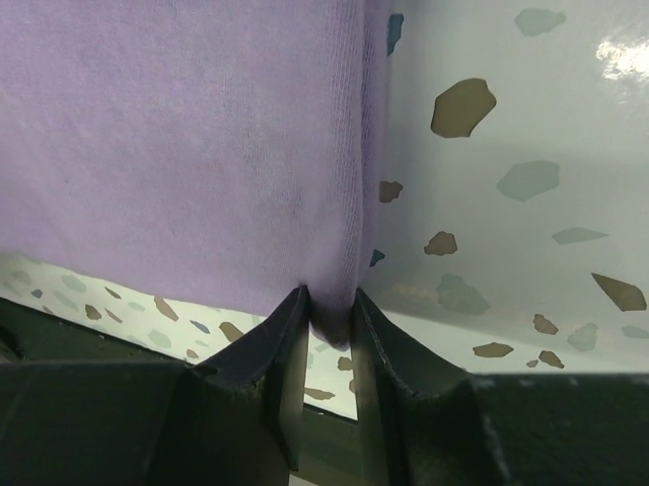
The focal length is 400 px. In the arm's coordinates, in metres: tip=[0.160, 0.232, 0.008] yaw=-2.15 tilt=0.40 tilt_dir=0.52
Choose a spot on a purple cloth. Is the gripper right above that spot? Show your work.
Purple cloth: at (193, 142)
Going straight down, the gripper lands at: (328, 297)
Offset right in the picture ≈ -0.041 m
Offset up in the picture ≈ 0.058 m
Picture right, in the arm's axes = (cos(yaw), sin(yaw)) = (cos(-2.15), sin(-2.15)) = (-0.547, -0.837)
Picture up, in the arm's axes = (-sin(yaw), cos(yaw)) = (0.837, -0.547)
Move = offset right · picture right + offset up · picture up = -0.041 · (-0.547, -0.837) + 0.058 · (0.837, -0.547) = (0.071, 0.003) m
Target = tip + move = (0.160, 0.232) + (0.071, 0.003) = (0.231, 0.235) m
Length of the move = √(0.071² + 0.003²) = 0.071 m
Lined up (within 0.02 m)? 0.071 ≥ 0.02, so no
